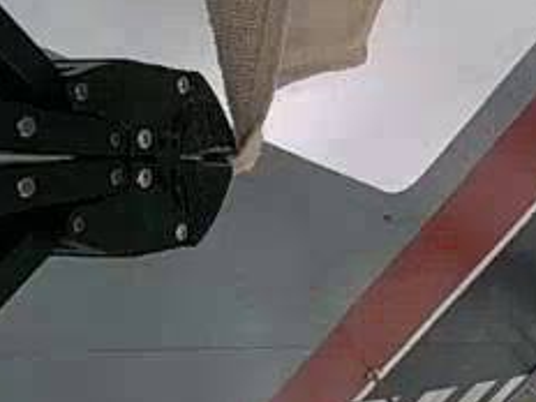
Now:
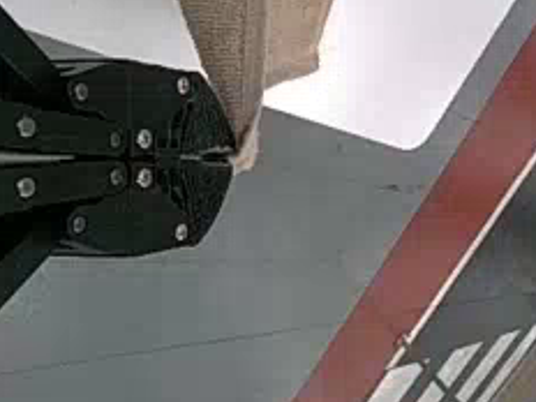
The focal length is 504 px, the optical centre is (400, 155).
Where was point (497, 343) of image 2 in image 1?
[472, 390]
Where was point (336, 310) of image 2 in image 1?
[309, 335]
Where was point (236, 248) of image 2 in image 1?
[216, 258]
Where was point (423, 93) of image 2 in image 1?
[413, 140]
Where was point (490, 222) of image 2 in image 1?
[480, 267]
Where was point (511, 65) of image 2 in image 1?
[521, 114]
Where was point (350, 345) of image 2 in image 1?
[319, 372]
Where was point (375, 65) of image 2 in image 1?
[364, 106]
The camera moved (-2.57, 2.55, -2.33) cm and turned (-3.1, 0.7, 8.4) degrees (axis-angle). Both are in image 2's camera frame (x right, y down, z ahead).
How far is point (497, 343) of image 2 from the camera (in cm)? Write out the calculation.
Same point in image 1: (472, 390)
Lens distortion: small
Corrected for the turn = (472, 390) rotated by (3.1, -0.7, -8.4) degrees = (495, 345)
Shift in x = 495 - 497 = -2 px, too small to triangulate
Depth ≈ 510.7 cm
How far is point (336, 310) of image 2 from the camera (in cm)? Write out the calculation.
Same point in image 1: (309, 335)
Lens distortion: small
Corrected for the turn = (309, 335) rotated by (3.1, -0.7, -8.4) degrees = (329, 317)
Shift in x = 329 - 336 = -7 px, too small to triangulate
Depth ≈ 250.3 cm
